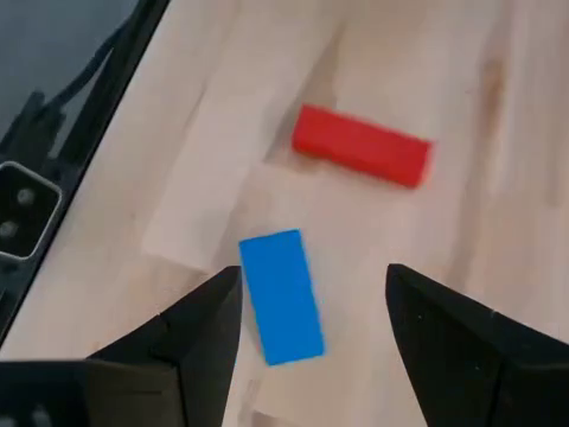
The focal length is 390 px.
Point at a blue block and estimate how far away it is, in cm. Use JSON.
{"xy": [276, 271], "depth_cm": 19.5}
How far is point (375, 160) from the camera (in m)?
0.21
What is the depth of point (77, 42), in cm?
26.2
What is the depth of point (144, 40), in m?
0.26
